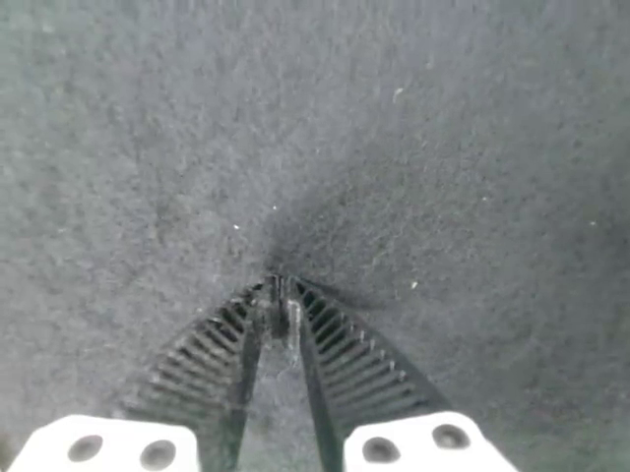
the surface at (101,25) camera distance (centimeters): 10
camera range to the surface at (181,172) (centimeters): 11
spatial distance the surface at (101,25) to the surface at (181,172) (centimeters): 4
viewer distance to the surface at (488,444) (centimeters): 7
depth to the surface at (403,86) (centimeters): 10
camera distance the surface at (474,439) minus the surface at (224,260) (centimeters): -4
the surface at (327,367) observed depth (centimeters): 9
